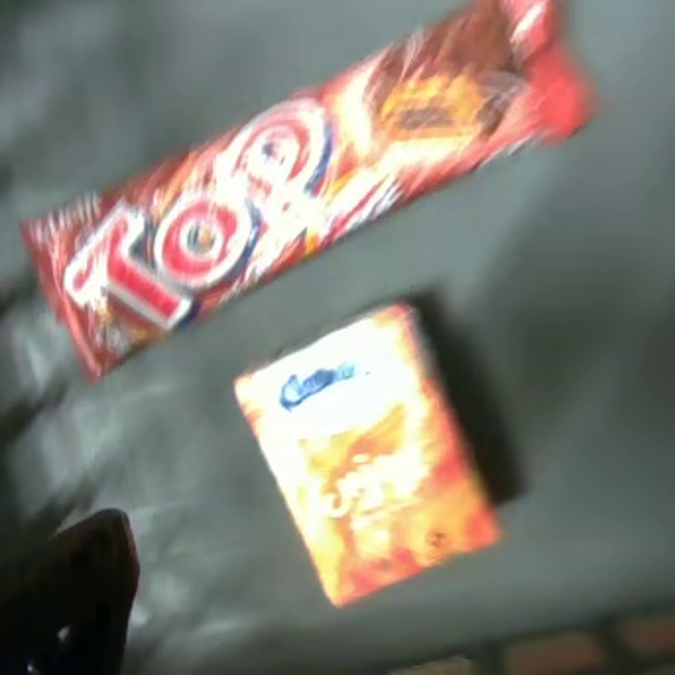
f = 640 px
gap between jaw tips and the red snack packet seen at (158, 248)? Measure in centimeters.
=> Approximately 13.1 cm.
